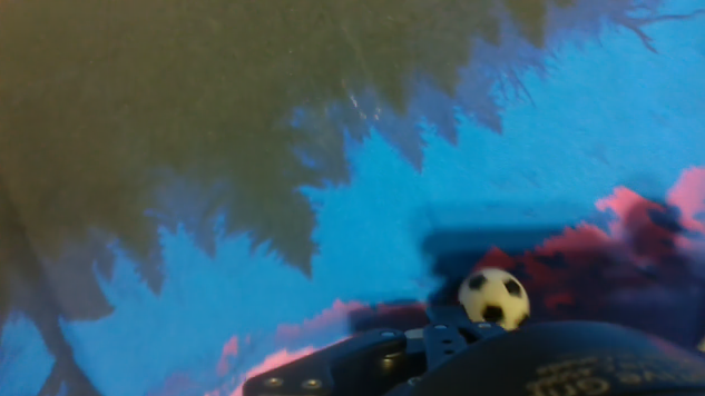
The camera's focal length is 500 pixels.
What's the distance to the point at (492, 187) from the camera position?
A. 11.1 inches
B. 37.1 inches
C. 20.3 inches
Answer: A
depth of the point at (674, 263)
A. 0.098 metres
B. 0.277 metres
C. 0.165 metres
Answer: B
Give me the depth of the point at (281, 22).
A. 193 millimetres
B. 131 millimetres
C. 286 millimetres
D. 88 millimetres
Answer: C
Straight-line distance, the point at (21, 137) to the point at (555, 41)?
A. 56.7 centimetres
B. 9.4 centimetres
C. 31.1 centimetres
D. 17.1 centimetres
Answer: C
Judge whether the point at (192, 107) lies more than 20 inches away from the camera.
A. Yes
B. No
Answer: B
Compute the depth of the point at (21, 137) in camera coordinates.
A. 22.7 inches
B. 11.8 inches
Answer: B
